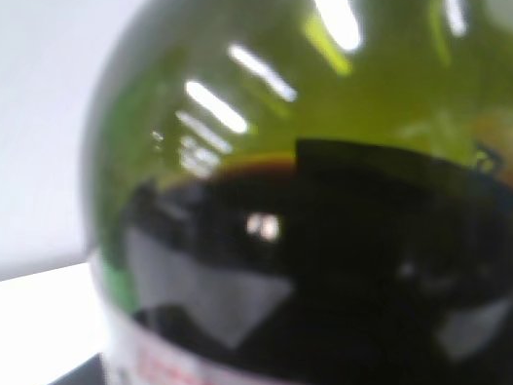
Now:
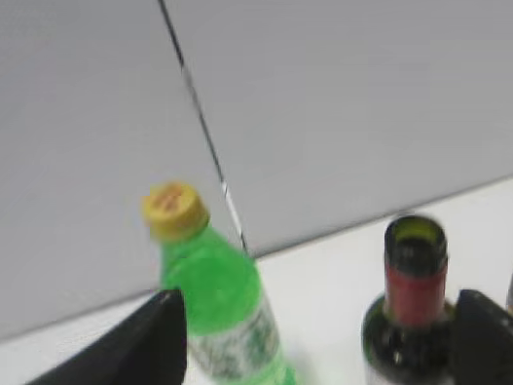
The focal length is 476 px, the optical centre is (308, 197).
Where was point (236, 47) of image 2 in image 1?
out of view
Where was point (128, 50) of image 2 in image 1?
out of view
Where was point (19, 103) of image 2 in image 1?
out of view
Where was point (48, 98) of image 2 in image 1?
out of view
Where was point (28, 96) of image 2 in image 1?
out of view
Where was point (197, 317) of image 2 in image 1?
out of view
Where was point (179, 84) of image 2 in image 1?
out of view
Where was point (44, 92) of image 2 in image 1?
out of view
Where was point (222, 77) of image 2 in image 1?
out of view
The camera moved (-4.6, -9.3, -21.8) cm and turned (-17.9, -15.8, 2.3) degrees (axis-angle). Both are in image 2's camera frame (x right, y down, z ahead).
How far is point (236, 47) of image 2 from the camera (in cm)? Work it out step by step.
Match in image 1: out of view, so can't triangulate
Depth ≈ 35.9 cm
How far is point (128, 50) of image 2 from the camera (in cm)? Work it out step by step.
Match in image 1: out of view, so can't triangulate
Depth ≈ 33.5 cm
